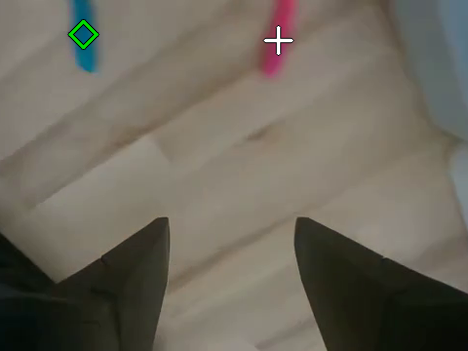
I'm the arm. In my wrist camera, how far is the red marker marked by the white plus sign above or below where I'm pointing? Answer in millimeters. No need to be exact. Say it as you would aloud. Up sixty-nine millimetres
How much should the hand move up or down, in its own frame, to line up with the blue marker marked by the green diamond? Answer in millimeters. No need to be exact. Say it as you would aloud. Up seventy-three millimetres
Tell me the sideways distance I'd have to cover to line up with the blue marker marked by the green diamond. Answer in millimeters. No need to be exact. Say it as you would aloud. Left ninety-nine millimetres
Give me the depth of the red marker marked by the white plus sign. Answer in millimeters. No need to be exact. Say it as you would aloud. Two hundred thirty millimetres
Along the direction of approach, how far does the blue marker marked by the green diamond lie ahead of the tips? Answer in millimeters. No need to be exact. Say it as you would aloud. One hundred fifty-one millimetres
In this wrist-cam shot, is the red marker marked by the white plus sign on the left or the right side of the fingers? Right
